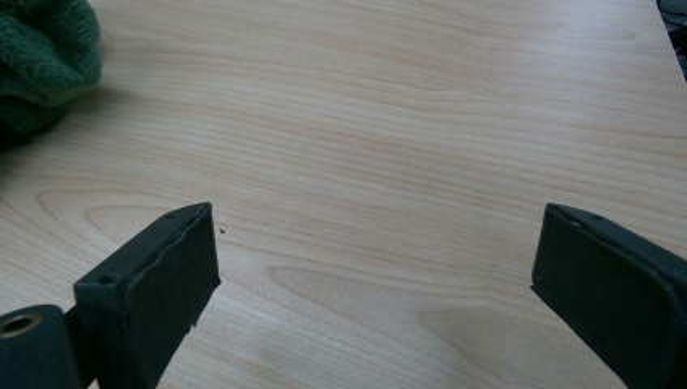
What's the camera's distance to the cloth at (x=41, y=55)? 15.2 centimeters
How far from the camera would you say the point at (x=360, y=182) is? 16.0 centimeters
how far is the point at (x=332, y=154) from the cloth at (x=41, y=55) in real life 13.4 centimeters
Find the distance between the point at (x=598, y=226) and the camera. 7.5 centimeters
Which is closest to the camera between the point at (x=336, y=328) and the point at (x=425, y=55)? the point at (x=336, y=328)
